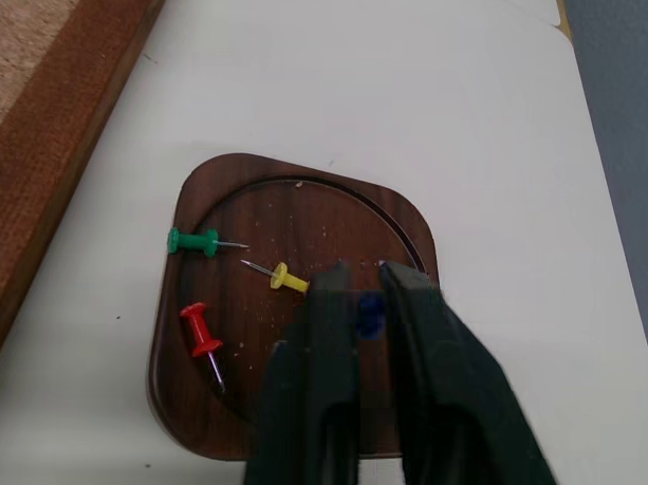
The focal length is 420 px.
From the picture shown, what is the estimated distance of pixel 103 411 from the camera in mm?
100

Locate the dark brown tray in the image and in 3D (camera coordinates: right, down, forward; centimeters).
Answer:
(205, 197), at (-3.6, -1.4, 12.5)

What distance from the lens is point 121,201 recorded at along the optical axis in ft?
0.396

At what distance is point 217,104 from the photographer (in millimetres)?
150

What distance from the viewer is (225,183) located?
0.129 meters

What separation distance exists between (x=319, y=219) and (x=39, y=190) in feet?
0.264

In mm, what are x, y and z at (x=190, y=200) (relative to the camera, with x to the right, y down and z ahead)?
(-39, -12, 122)

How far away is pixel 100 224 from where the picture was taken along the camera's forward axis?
4.56 inches

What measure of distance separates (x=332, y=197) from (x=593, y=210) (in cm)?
17.3

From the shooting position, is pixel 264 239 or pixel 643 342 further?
pixel 643 342

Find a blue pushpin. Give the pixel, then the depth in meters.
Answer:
[368, 316], 0.106 meters

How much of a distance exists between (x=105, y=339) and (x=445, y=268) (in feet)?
0.404

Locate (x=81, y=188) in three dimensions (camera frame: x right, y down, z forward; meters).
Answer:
(-0.069, -0.015, 0.117)

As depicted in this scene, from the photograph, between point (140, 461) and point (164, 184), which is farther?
point (164, 184)

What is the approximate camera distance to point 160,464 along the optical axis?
10.1 centimetres

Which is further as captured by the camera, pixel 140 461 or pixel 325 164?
pixel 325 164

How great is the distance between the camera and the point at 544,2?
0.324 m

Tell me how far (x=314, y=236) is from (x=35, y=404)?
0.285 feet

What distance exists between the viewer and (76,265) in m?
0.109
